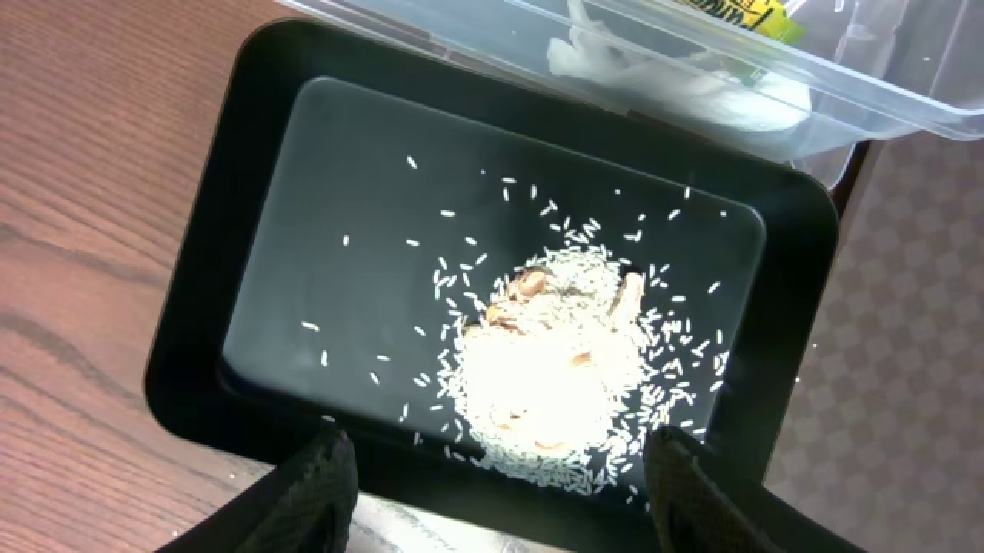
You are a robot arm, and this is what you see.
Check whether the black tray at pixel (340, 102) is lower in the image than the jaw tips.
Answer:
No.
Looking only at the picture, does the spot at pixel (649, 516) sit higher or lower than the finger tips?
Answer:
Lower.
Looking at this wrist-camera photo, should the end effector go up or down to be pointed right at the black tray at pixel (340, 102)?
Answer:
Up.
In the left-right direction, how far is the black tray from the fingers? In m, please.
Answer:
Left: 0.08 m.
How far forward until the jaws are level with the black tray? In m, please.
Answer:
Approx. 0.19 m.
